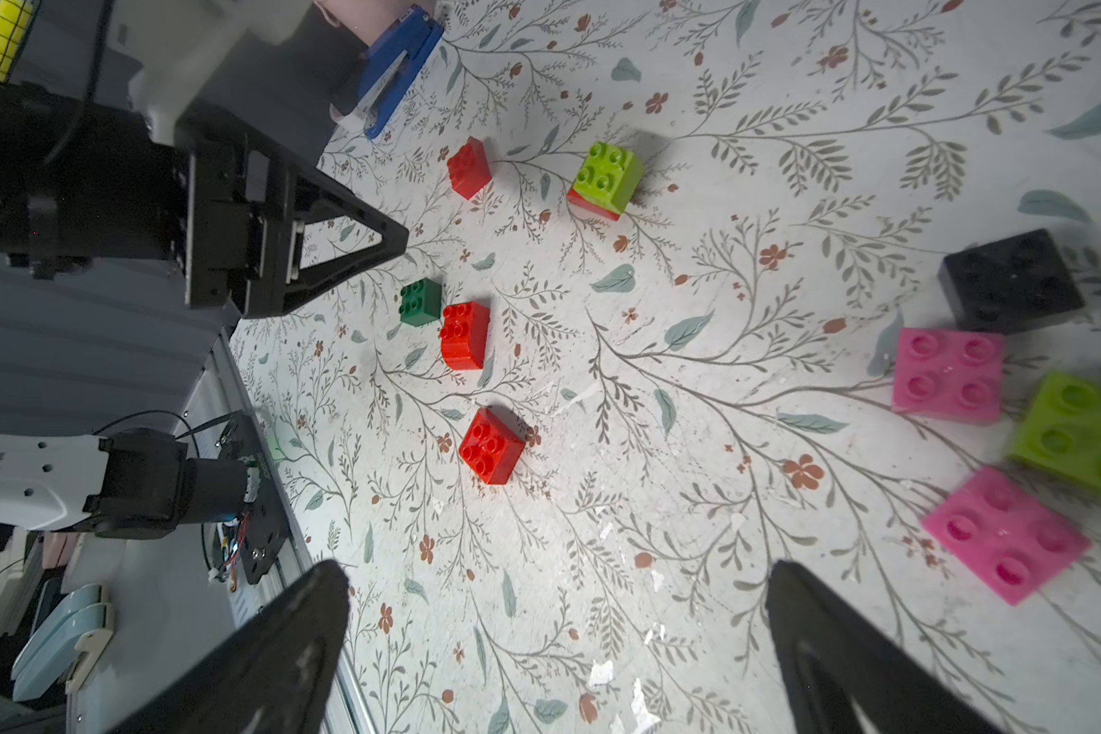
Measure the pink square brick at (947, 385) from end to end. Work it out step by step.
True size ≈ 3.3 cm
Edges: (944, 419), (953, 331)
Apparent size = √((953 − 944)² + (419 − 331)²) = 88 px
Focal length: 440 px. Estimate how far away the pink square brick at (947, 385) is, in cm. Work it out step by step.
Depth = focal length × true size ÷ apparent size = 440 × 3.3 ÷ 88 = 16.5 cm
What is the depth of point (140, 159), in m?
0.175
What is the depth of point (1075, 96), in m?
0.184
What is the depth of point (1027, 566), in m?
0.148
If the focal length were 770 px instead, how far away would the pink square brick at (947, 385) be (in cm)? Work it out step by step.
Depth = focal length × true size ÷ apparent size = 770 × 3.3 ÷ 88 = 28.9 cm
